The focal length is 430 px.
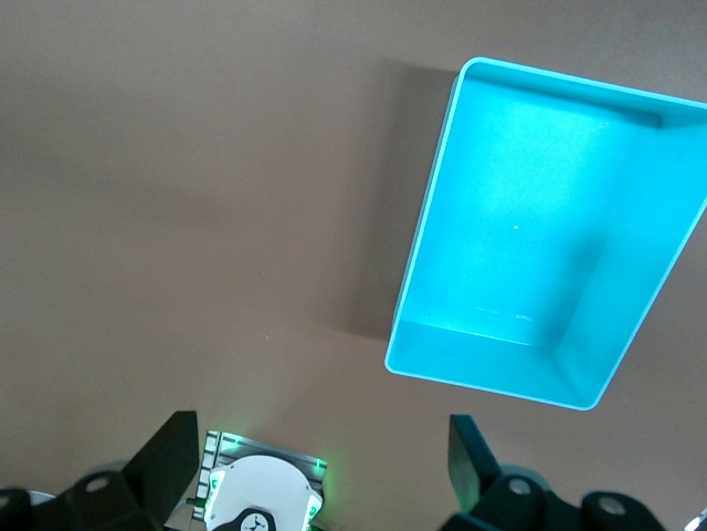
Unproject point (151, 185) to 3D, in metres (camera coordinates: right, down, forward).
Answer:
(-0.248, -0.099, 0.516)

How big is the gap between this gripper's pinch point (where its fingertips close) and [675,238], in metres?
0.39

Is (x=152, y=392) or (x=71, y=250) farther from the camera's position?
(x=152, y=392)

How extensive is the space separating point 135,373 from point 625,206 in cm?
69.0

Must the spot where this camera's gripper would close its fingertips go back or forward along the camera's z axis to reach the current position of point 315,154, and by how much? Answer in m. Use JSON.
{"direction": "forward", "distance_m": 0.323}

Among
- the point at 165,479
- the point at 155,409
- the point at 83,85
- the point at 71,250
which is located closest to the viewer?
the point at 165,479

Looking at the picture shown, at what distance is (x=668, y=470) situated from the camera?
630 millimetres

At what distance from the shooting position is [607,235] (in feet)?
1.61

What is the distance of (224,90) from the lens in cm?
46.6

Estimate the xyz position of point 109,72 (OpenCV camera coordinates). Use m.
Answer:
(-0.272, -0.215, 0.467)

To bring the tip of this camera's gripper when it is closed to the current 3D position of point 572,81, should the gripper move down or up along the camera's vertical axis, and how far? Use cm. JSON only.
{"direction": "up", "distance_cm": 21.1}

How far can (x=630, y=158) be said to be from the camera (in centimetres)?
45.8

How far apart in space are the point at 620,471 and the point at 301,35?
0.74 meters

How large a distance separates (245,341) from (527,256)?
388 millimetres

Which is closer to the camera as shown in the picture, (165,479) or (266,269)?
(165,479)

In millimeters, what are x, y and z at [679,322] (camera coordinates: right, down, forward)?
(408, 70, 534)

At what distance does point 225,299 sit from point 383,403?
269 mm

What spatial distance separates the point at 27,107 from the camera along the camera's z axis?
490 mm

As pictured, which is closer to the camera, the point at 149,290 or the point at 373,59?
the point at 373,59

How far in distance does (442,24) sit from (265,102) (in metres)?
0.20

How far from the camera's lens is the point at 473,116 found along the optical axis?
1.497 feet

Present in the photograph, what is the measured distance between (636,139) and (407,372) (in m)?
0.35

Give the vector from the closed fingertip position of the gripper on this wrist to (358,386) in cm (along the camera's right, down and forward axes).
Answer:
(1.4, 11.1, 44.9)

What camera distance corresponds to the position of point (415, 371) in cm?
47.3

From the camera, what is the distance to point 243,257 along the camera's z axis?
54.6 centimetres

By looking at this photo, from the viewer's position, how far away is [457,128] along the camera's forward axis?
0.46 metres

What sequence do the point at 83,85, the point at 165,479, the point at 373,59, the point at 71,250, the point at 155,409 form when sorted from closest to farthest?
the point at 165,479 < the point at 373,59 < the point at 83,85 < the point at 71,250 < the point at 155,409
